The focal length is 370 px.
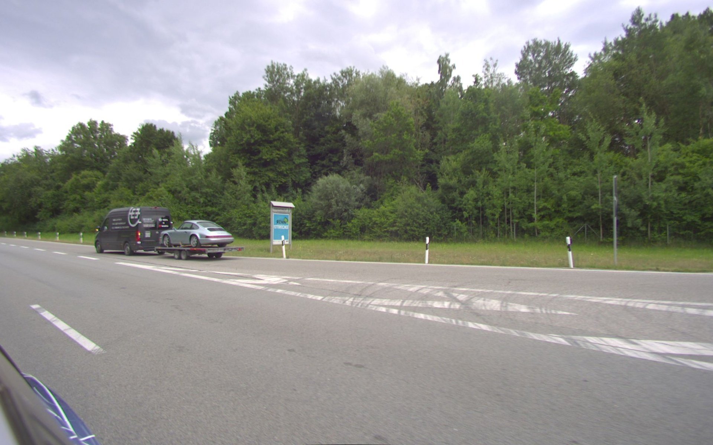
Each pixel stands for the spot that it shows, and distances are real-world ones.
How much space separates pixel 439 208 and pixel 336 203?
33.4ft

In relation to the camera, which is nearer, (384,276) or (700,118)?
(384,276)

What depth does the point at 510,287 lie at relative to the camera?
8486 mm

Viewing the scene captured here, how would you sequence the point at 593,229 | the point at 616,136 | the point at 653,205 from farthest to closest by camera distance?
the point at 616,136 → the point at 593,229 → the point at 653,205

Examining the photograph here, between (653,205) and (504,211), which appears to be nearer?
(653,205)

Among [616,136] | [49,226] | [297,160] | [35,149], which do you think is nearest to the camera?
[616,136]

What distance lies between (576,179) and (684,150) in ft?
27.8

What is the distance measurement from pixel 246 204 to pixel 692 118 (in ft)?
133

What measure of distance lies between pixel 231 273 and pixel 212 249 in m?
4.83

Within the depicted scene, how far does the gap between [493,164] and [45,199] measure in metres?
73.9

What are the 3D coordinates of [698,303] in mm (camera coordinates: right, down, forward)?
(6278, 1449, 6690)

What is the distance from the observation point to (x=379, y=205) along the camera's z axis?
3692 cm

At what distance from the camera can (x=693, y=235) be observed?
2381cm

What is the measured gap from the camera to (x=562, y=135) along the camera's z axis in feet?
107

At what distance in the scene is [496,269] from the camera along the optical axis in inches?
476

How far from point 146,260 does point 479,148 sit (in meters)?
26.5

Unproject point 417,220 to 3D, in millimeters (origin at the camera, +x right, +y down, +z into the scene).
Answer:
(5706, -57, 31573)

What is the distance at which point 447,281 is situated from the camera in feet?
31.5

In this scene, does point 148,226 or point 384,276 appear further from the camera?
point 148,226

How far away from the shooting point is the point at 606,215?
82.5 feet

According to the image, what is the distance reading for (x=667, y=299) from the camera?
7.03 m

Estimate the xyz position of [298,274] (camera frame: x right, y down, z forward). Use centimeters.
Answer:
(-160, 158, 1120)

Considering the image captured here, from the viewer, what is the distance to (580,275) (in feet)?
34.5
